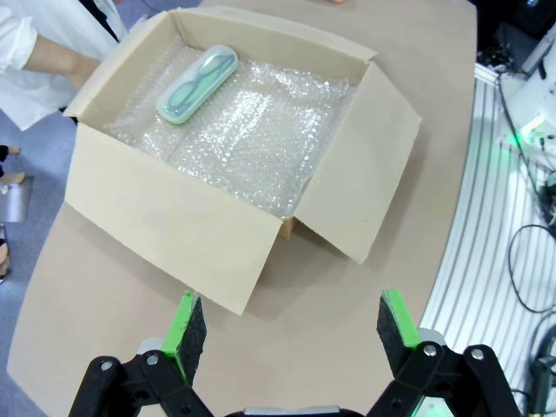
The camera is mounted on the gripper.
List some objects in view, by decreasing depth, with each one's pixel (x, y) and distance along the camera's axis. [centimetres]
- bubble wrap: [259, 139]; 45.8 cm
- cardboard box: [218, 244]; 35.2 cm

